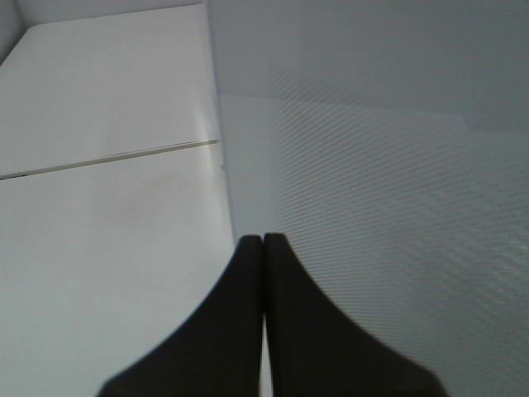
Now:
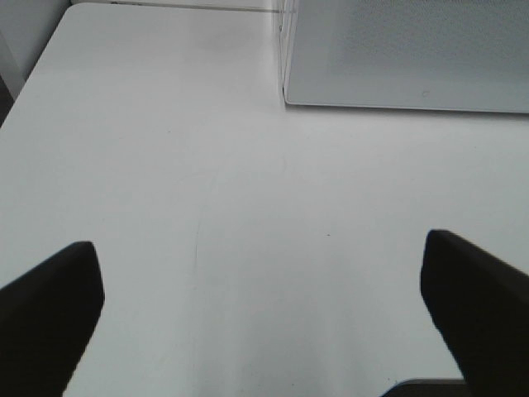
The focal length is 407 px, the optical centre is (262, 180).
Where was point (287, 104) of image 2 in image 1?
hidden
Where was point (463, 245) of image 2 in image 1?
on the gripper
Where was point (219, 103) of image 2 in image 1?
[147, 313]
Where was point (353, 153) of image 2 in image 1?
hidden
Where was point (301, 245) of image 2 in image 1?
out of view
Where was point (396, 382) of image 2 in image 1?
out of view
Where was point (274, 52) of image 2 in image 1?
[221, 200]
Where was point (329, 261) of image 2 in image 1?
out of view
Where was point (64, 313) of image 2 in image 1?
on the gripper
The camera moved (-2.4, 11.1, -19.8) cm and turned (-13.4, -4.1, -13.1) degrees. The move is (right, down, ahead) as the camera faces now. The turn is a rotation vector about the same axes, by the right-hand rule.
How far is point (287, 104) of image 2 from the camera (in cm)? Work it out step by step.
Match in image 1: hidden, so can't triangulate
Depth ≈ 55.7 cm
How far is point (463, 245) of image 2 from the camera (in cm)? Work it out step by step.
Match in image 1: it moves with the camera, so can't triangulate
Depth ≈ 10.7 cm
